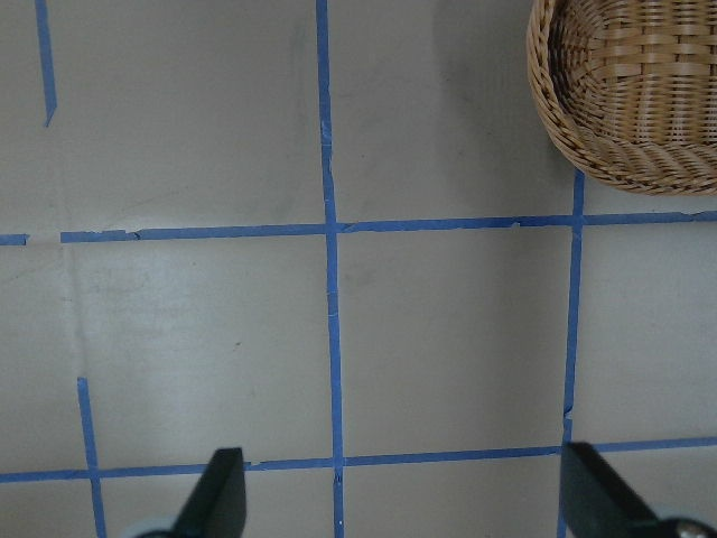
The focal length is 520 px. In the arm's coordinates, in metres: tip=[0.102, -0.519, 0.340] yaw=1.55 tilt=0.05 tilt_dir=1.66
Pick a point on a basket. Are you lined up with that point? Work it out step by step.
Basket: at (623, 70)
Where the gripper would land: (358, 292)
Offset right in the image ≈ 0.239 m
Offset up in the image ≈ 0.197 m
Image right, in the arm's axes = (cos(yaw), sin(yaw)) = (cos(1.55), sin(1.55)) = (0.021, 1.000)
Image up, in the arm's axes = (-sin(yaw), cos(yaw)) = (-1.000, 0.021)
Move = offset right · image right + offset up · image up = 0.239 · (0.021, 1.000) + 0.197 · (-1.000, 0.021) = (-0.192, 0.243) m
Goal = tip + move = (0.102, -0.519) + (-0.192, 0.243) = (-0.090, -0.276) m
Distance to move = √((-0.192)² + 0.243²) = 0.310 m
Lined up (within 0.02 m)? 0.310 ≥ 0.02, so no
